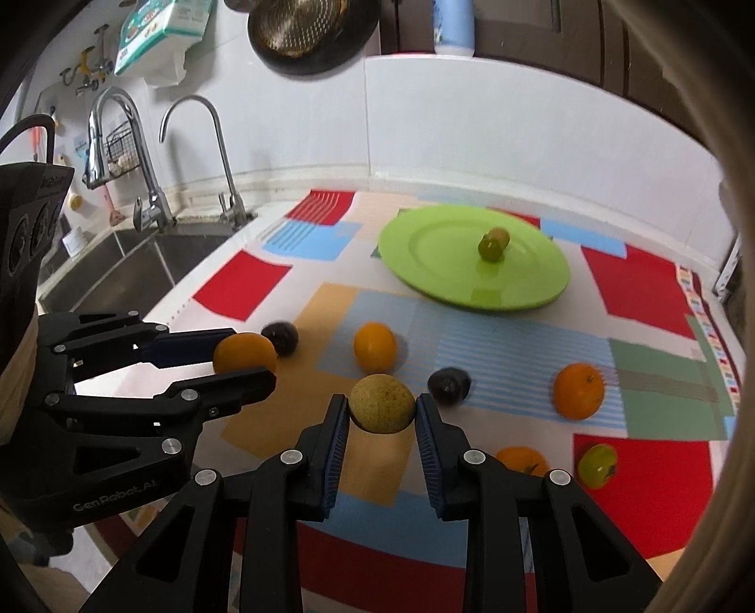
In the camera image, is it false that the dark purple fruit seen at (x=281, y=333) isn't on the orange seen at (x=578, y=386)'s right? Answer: no
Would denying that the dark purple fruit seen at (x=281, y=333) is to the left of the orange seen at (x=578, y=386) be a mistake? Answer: yes
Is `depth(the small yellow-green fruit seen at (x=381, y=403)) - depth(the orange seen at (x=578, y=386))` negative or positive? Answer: negative
